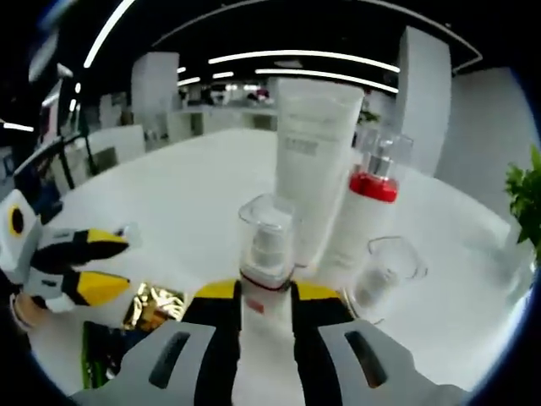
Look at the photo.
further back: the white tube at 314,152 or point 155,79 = point 155,79
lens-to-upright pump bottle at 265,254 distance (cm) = 9.4
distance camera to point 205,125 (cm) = 253.5
